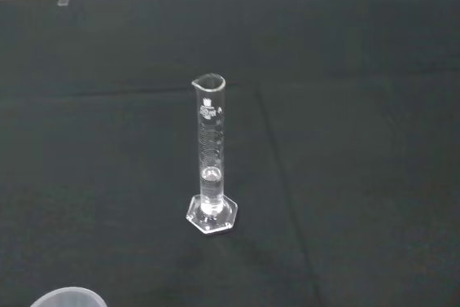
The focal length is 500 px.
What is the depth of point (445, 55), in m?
0.83
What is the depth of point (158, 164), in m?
0.66
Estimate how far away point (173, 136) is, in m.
0.70
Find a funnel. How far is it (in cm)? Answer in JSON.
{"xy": [65, 301], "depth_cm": 38.9}
